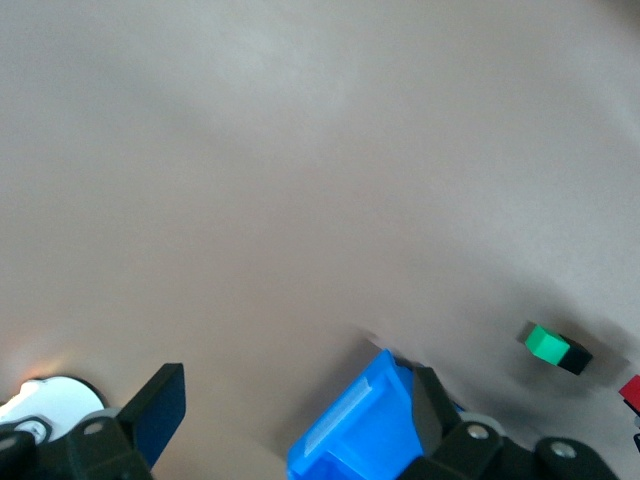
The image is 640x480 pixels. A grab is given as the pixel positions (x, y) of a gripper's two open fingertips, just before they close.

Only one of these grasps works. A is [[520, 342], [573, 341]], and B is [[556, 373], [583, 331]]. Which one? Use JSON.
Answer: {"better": "B", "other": "finger_hits_object"}

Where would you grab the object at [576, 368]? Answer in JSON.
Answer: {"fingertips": [[544, 361], [565, 328]]}

